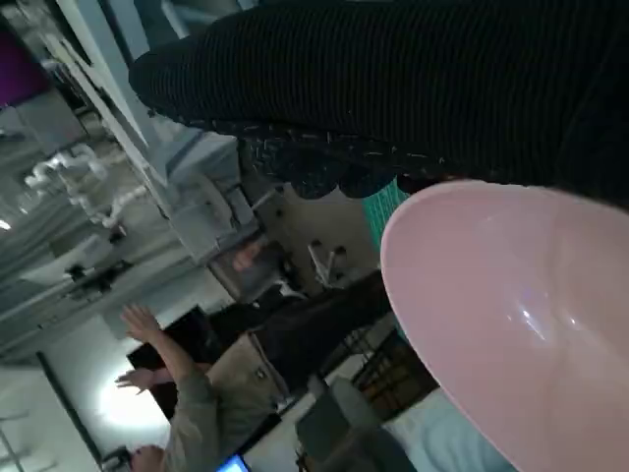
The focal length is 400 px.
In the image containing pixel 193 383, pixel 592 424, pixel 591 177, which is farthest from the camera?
pixel 193 383

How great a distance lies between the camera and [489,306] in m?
0.196

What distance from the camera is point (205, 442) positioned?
1.178 m

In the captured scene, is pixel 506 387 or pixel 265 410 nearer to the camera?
pixel 506 387

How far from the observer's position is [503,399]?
0.650ft

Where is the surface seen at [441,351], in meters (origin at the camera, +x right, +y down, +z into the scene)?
(0.067, 0.061, 0.207)

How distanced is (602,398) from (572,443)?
0.025 metres

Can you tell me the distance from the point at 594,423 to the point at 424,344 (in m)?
0.079

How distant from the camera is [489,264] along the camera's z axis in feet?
0.589

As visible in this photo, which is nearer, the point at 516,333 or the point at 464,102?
the point at 464,102

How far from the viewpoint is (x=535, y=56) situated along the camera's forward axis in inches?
1.76

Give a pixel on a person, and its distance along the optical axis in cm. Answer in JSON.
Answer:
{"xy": [206, 403], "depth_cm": 123.0}

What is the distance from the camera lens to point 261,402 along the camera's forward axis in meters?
1.304

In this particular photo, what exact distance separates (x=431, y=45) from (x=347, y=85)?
0.013 metres

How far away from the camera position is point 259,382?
4.264 ft

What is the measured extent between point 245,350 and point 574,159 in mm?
1387

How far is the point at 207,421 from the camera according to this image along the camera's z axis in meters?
1.202

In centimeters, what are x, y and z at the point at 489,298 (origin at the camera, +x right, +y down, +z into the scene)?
(8.7, 3.1, 19.3)
